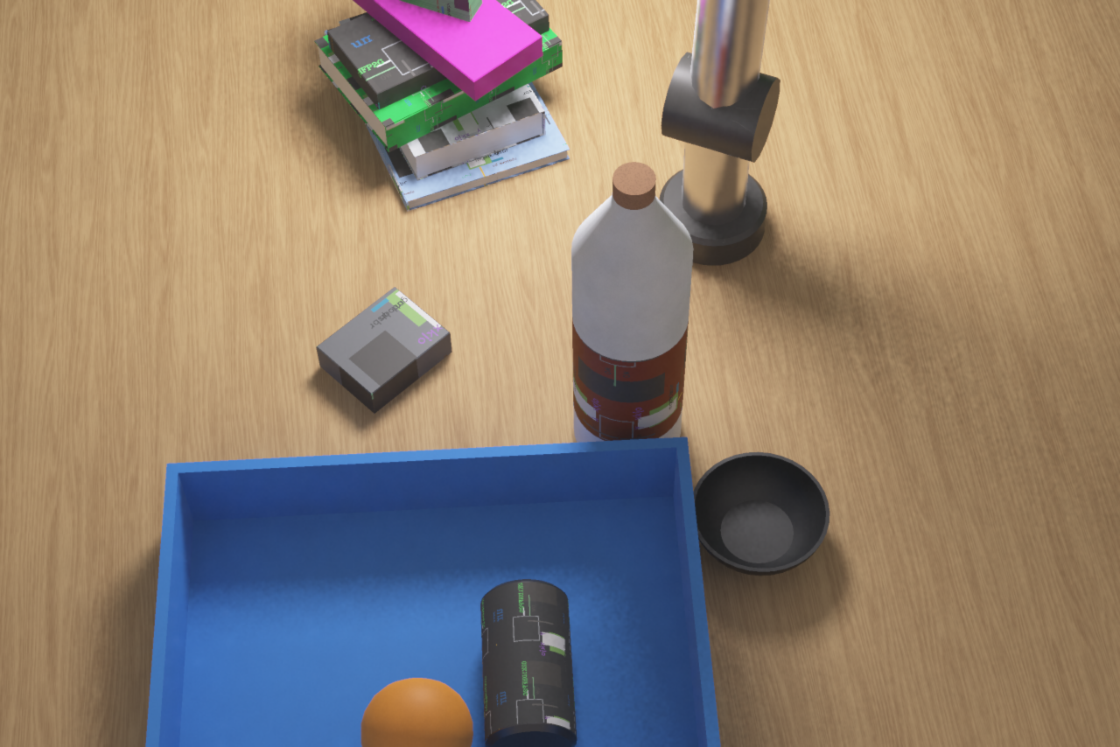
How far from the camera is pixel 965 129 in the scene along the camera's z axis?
1.776 metres

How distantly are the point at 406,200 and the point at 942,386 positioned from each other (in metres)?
0.493

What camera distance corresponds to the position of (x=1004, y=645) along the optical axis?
147.7cm

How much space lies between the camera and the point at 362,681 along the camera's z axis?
146.3 cm

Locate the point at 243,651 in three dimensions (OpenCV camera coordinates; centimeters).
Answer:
(-24.0, 21.1, 147.9)

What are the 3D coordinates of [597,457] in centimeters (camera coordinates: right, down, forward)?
(2.9, 6.4, 149.9)

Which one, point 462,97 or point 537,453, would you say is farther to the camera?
point 462,97

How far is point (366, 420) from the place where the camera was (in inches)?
63.07

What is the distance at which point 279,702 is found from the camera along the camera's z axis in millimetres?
1454

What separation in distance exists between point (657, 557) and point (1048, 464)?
1.080ft

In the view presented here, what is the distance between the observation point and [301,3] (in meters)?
1.880

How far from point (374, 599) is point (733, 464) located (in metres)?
0.301

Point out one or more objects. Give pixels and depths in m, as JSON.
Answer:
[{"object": "bowl", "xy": [760, 513], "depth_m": 1.541}, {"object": "can", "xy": [527, 666], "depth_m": 1.396}]

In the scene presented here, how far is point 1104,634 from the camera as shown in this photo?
58.32 inches

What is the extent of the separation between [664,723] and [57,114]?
0.821 meters

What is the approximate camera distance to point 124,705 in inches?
57.40

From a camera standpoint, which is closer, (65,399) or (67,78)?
(65,399)

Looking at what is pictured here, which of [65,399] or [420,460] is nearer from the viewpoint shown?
[420,460]
